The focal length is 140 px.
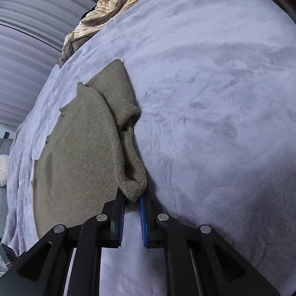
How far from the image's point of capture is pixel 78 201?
0.515 feet

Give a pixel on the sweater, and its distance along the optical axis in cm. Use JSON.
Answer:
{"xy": [81, 155], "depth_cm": 18.3}

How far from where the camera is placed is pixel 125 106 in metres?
0.153

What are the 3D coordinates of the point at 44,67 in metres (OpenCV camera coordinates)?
(-1.227, -1.041, 1.160)

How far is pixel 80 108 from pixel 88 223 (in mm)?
221

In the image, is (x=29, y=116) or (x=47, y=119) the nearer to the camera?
(x=47, y=119)

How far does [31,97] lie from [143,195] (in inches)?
83.67

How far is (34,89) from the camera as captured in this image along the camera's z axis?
1.276m

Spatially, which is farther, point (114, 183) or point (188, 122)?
point (114, 183)

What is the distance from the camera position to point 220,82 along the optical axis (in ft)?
0.325

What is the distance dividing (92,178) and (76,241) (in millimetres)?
102

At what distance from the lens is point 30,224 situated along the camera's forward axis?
1.211 ft

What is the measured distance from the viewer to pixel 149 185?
0.113 m

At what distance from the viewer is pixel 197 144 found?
0.325 feet

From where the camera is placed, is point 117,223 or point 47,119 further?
point 47,119

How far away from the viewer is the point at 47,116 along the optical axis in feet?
1.464

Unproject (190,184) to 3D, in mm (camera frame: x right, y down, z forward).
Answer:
(30, 25, 92)

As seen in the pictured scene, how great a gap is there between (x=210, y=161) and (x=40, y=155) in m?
0.483
